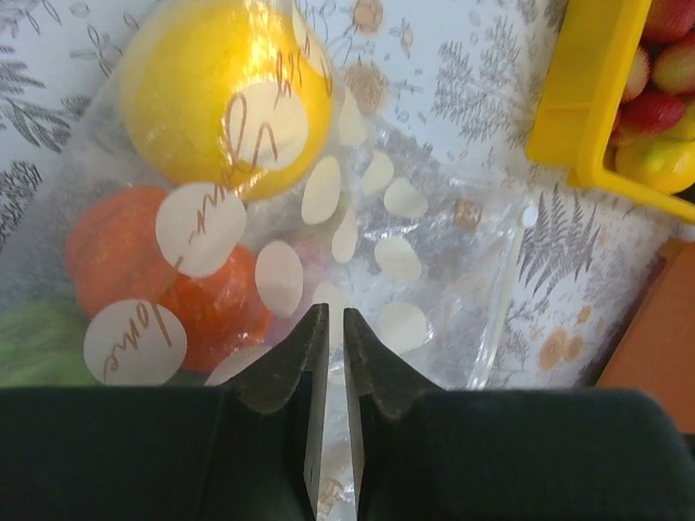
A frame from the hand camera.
The yellow tray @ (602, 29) appears at a camera distance of 28cm.
The distance separating the yellow-green fruit @ (228, 94) from the fingertips is 8cm.
The side of the gripper that the yellow tray is on is the right.
